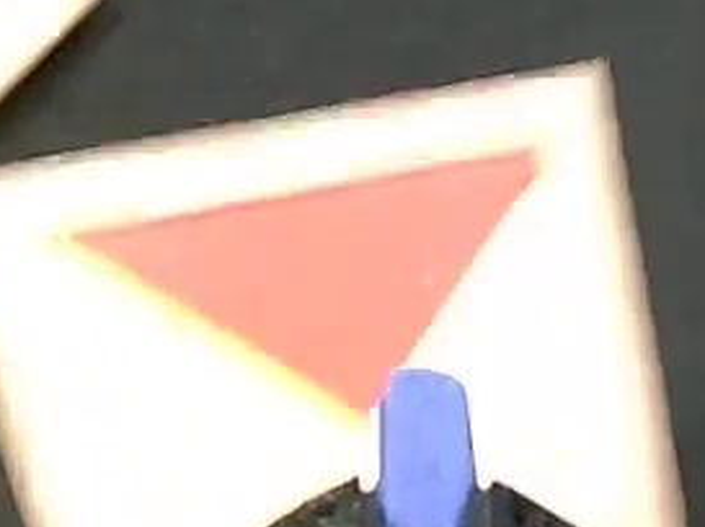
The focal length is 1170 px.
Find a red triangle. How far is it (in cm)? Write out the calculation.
Position in the image: (334, 277)
Edge pixels: (304, 193), (342, 399)
Size in the image = sqrt((342 - 304)^2 + (399 - 193)^2) = 209 px
True size: about 4.2 cm
Distance from the camera = focal length * true size / size in the image = 1170 * 4.2 / 209 = 23.5 cm
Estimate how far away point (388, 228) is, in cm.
23.3
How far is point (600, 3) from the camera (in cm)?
23.4
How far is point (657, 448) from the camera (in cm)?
25.6
